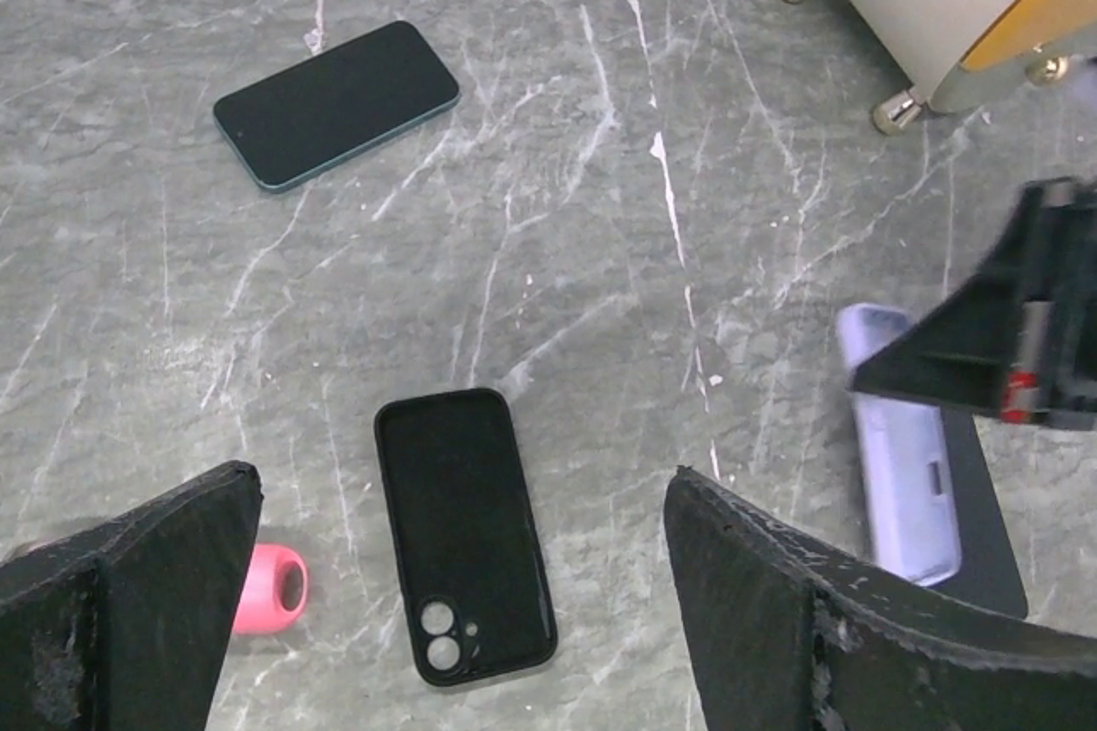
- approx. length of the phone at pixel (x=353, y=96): 145 mm
